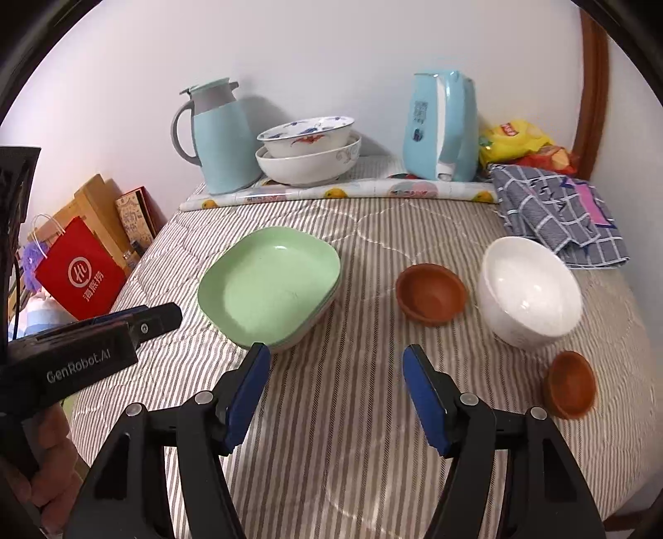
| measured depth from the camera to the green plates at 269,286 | 279 mm |
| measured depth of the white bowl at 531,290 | 221 mm |
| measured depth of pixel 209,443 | 57 mm |
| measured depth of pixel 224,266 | 283 mm |
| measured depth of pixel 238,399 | 77 mm |
